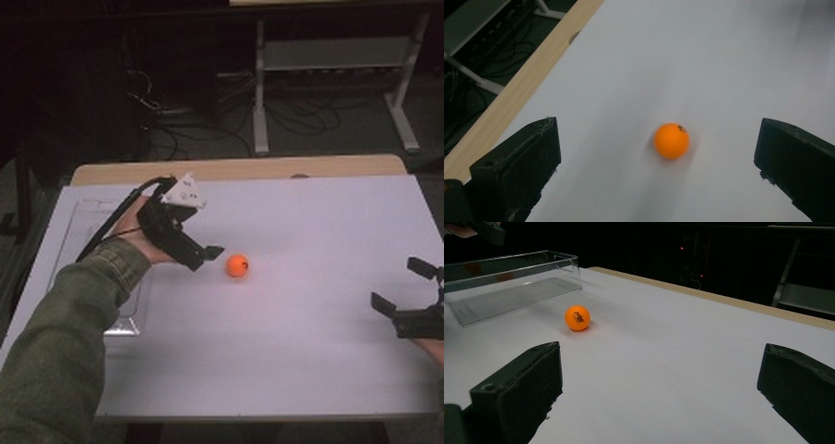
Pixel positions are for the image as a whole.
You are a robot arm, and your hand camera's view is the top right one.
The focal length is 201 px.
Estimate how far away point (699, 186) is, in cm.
22.5
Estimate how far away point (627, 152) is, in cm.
26.1
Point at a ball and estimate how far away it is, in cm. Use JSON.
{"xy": [671, 141], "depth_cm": 21.6}
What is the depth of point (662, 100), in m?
0.29
